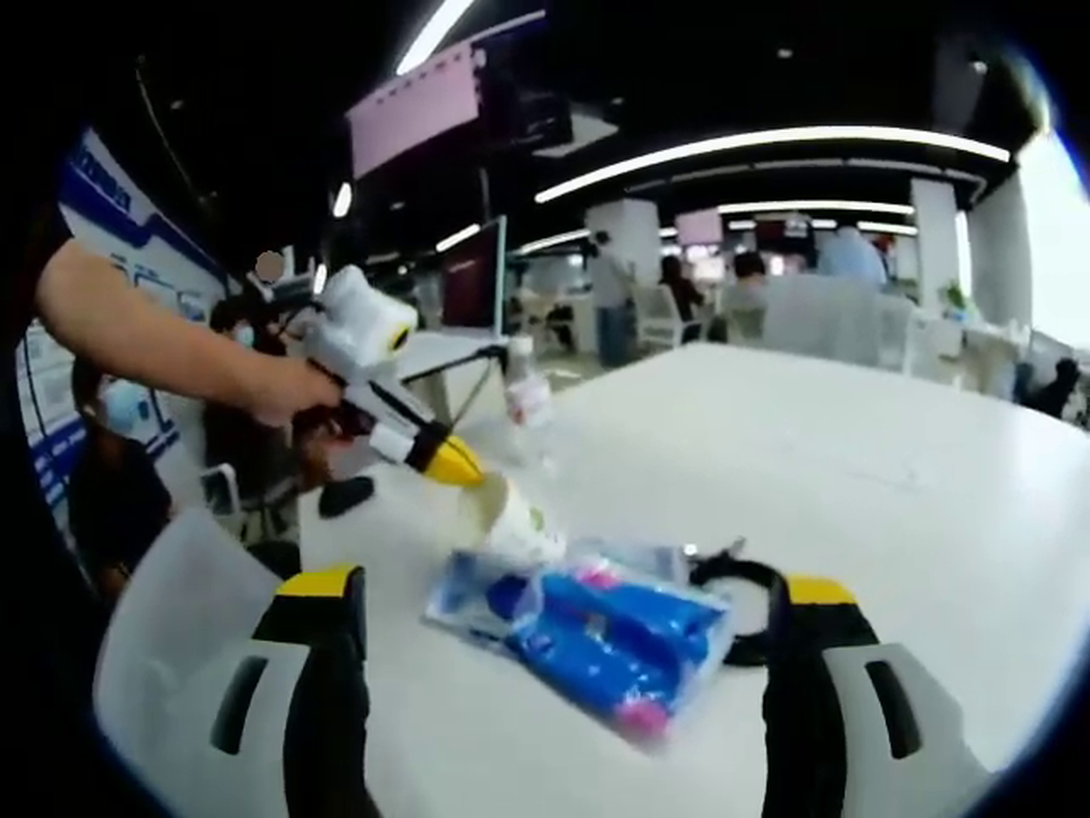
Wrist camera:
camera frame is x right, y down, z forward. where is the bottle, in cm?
-4.2, -4.0, 46.9
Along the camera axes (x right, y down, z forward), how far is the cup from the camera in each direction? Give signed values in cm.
-3.9, 7.8, 24.0
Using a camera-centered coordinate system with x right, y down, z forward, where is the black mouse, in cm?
-31.5, 11.6, 44.5
